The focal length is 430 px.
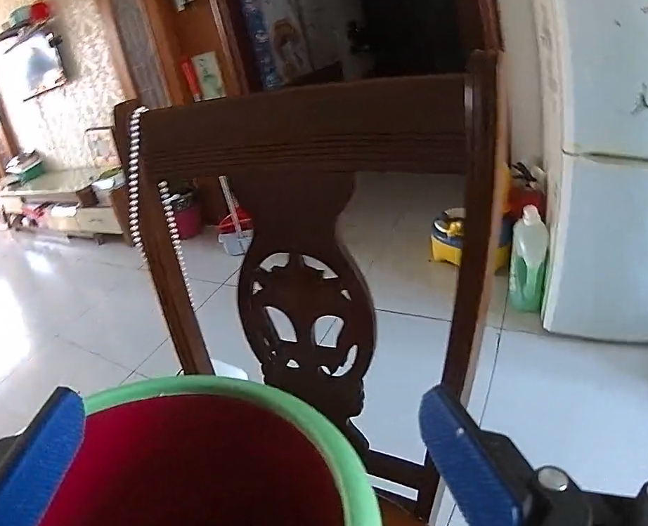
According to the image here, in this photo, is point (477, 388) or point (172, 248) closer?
point (172, 248)

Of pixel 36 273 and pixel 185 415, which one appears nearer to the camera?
pixel 185 415

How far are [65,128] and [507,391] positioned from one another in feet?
10.487

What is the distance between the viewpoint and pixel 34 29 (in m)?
2.172

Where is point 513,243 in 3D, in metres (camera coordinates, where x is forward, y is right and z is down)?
(1.423, 0.671, -0.070)

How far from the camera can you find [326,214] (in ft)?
1.345

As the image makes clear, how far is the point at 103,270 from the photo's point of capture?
2.196 metres

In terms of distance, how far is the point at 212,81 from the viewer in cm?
195.6

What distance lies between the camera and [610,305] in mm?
1132

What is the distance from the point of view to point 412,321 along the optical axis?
1.483 metres

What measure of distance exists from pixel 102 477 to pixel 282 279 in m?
0.270

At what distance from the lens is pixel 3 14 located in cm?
228.9

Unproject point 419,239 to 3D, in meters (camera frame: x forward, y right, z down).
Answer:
(1.930, 0.436, -0.105)

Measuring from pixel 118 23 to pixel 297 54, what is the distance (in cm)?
107.7

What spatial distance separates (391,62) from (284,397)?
3712mm

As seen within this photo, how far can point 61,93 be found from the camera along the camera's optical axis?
2.510 meters

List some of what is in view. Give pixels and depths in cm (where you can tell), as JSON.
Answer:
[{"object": "dark wooden chair", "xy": [304, 131], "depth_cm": 37.6}, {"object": "white fridge", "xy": [622, 112]}, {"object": "green bottle", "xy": [528, 258], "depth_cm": 132.8}, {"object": "tiled floor", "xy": [57, 322], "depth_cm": 182.5}]

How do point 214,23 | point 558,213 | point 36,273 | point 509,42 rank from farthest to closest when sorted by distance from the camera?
point 36,273
point 214,23
point 509,42
point 558,213
